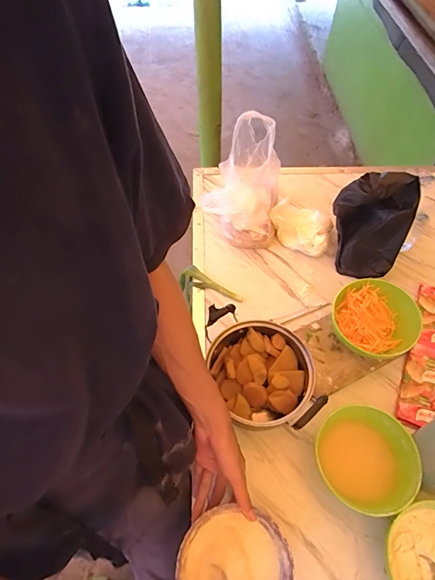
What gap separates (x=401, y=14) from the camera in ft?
3.957

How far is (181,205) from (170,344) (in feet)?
0.532

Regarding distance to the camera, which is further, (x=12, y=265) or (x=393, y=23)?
(x=393, y=23)

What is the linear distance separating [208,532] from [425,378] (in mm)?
465

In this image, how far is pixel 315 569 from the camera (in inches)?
22.00

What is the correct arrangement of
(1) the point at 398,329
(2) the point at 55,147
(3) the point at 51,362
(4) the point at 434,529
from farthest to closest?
(1) the point at 398,329 > (4) the point at 434,529 > (3) the point at 51,362 > (2) the point at 55,147

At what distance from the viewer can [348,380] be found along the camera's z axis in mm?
697

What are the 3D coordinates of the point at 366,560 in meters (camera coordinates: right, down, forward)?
(0.220, 0.399, 0.566)

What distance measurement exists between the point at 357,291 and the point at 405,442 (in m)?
0.264

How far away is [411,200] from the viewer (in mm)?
726

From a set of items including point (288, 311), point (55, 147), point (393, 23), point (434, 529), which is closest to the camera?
point (55, 147)

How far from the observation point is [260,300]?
2.612 ft

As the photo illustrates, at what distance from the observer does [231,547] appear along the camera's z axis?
21.20 inches

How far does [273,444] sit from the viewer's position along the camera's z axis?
64.9 centimetres

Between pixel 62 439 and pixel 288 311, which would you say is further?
pixel 288 311

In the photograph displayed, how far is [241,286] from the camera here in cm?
81.4

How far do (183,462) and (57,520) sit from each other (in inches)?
6.77

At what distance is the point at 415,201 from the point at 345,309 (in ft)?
0.810

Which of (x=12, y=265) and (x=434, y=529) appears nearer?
(x=12, y=265)

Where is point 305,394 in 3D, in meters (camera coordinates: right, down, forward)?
(0.142, 0.167, 0.613)

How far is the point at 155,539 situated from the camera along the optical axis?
0.588 m

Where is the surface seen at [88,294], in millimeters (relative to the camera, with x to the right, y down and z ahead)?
(-93, 3, 276)

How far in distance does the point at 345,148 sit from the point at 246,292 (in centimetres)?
164.1
